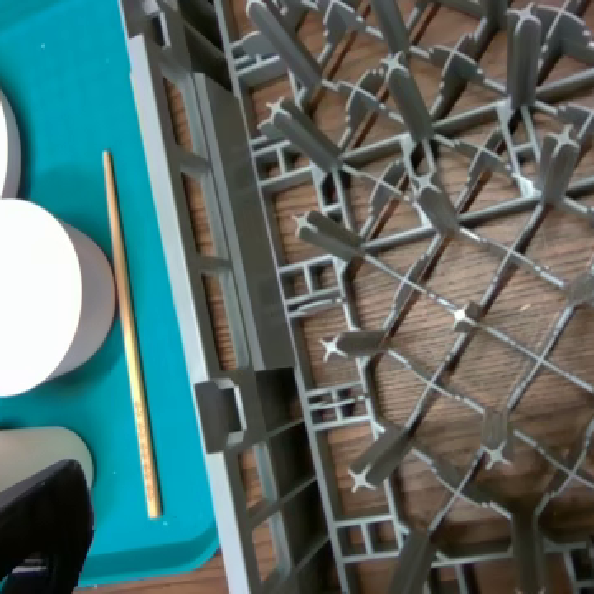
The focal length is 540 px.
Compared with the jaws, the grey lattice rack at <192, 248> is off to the left.
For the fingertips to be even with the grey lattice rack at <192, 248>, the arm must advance 15 cm.
